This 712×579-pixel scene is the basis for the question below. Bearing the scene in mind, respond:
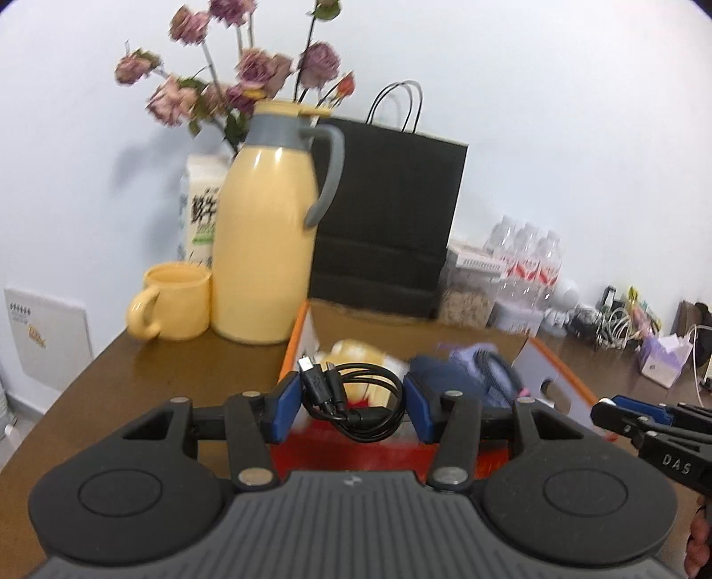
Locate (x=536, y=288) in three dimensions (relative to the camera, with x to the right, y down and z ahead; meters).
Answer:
(0.401, -0.020, 0.656)

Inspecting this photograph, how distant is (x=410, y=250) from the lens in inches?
21.69

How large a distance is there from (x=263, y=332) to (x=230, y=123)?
33.7cm

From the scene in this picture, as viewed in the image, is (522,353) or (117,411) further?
(522,353)

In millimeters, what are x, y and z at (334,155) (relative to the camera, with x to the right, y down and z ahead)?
(-22, -162, 356)

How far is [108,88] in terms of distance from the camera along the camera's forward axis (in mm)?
485

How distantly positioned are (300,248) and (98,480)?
0.379 meters

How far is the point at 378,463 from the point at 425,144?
47.1 centimetres

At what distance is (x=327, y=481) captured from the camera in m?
0.058

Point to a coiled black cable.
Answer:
(353, 397)

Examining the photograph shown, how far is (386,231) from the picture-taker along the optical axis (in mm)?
542

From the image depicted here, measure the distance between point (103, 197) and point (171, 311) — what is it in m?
0.469

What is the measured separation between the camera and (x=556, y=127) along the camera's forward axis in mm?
580

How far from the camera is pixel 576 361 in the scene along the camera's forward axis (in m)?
0.558

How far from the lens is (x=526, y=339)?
1.449ft

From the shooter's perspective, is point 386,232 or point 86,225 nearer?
point 386,232

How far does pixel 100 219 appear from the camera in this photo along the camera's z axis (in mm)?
592

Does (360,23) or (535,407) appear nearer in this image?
(535,407)
